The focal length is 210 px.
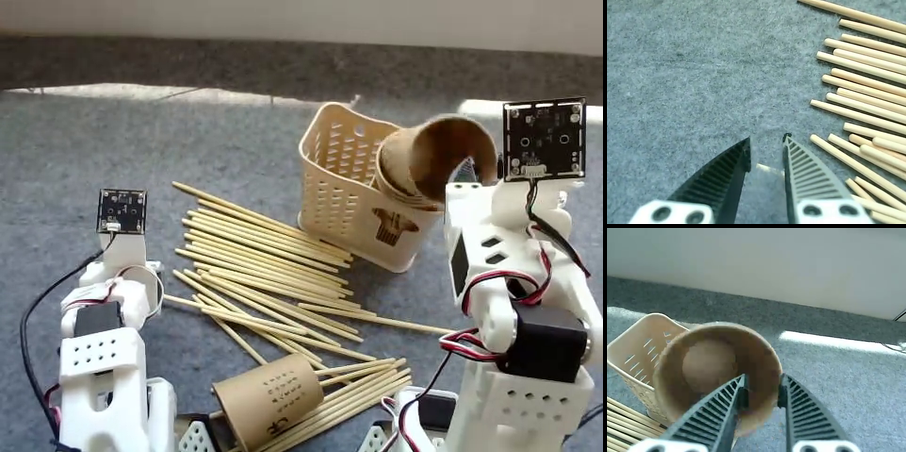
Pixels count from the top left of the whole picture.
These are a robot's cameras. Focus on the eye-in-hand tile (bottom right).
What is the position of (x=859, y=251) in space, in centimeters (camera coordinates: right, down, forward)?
(19.1, -17.4, 41.5)

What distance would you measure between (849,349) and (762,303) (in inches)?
8.85

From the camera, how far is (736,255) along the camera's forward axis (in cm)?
42.8

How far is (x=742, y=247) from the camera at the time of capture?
41.4 cm

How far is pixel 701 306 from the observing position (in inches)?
18.33

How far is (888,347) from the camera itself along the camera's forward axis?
0.495 metres

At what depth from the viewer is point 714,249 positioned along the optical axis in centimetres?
42.1

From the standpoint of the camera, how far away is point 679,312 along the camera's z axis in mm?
445

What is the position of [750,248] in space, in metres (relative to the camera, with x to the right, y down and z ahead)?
(-0.023, -0.181, 0.415)

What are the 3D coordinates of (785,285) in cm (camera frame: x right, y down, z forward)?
(5.4, -12.6, 48.6)

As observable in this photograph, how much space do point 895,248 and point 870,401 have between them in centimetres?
29.9

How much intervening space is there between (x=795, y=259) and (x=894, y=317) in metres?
0.327

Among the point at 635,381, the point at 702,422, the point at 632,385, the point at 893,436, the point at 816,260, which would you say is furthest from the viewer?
the point at 816,260

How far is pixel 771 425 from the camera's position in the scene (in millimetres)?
336

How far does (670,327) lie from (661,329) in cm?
1.2

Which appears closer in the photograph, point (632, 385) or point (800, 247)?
point (632, 385)

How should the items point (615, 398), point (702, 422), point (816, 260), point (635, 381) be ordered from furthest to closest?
point (816, 260)
point (615, 398)
point (635, 381)
point (702, 422)

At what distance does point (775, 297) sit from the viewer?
51.6 cm

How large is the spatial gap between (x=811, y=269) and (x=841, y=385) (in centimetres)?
24.7

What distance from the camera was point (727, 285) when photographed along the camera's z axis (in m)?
0.489

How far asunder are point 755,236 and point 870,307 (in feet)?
1.105

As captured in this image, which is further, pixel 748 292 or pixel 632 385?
pixel 748 292
